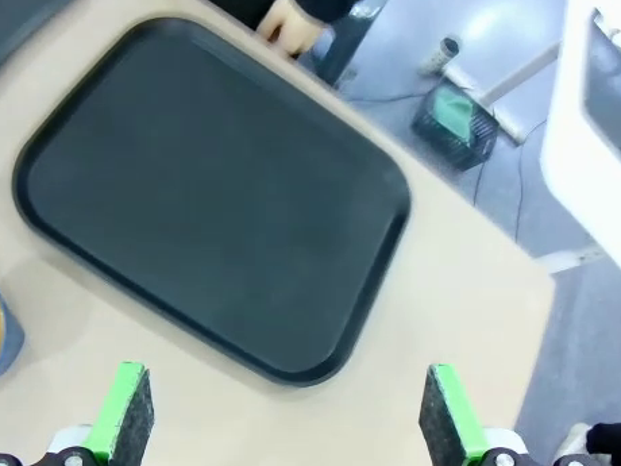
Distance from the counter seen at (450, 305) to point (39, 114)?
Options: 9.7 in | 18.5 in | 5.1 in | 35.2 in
18.5 in
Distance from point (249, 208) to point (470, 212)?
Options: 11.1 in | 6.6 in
11.1 in
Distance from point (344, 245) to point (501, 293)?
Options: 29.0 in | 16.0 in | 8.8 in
8.8 in
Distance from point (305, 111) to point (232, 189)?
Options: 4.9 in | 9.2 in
4.9 in
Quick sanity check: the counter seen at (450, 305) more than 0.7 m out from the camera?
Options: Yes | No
No
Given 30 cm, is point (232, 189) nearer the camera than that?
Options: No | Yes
No
